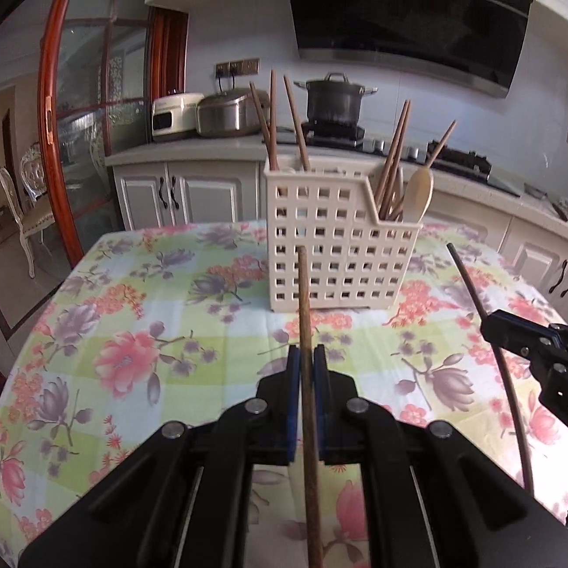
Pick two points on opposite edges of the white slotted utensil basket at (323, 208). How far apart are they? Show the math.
True span ~ 16.3 cm
Edge pixels: (340, 157), (345, 307)
Span in the image = sqrt((345 - 340)**2 + (307 - 157)**2) = 150 px
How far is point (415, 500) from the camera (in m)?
0.039
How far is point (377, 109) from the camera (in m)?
0.977
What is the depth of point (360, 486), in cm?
14.9
